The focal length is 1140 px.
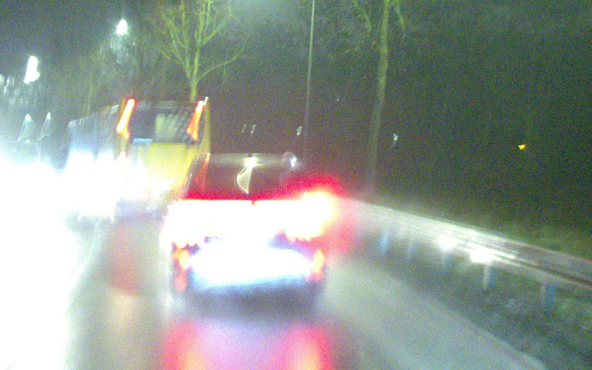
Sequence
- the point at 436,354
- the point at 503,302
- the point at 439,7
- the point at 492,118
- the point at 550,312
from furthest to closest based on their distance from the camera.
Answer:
the point at 492,118, the point at 439,7, the point at 503,302, the point at 550,312, the point at 436,354

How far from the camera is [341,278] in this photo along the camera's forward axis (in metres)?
11.5

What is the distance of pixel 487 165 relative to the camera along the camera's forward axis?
48.0 meters

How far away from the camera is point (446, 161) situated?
4493 centimetres

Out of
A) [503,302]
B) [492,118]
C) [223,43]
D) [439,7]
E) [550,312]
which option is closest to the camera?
[550,312]

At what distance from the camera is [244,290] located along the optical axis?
11493 mm

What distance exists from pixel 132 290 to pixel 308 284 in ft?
5.78

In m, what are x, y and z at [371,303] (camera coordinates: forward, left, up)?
(11.49, -0.77, -1.19)

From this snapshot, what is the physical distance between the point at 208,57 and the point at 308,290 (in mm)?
35542

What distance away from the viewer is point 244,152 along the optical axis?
1137cm

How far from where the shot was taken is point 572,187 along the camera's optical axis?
40.7m

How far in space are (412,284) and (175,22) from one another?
106 ft

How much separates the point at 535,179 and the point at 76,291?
29.1 meters

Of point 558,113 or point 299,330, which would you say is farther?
point 558,113

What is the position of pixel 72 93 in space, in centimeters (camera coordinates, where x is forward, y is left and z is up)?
(7052, 1387, 565)

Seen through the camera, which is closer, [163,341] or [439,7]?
[163,341]

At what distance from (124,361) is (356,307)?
3367 mm

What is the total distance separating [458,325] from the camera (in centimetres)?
1066

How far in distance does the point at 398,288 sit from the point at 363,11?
10.8 meters

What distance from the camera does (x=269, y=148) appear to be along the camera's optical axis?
452 inches

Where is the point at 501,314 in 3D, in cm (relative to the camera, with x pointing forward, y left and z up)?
(1092, -197, -124)

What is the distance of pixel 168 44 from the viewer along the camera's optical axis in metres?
45.2

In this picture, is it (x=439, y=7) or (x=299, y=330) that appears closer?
(x=299, y=330)
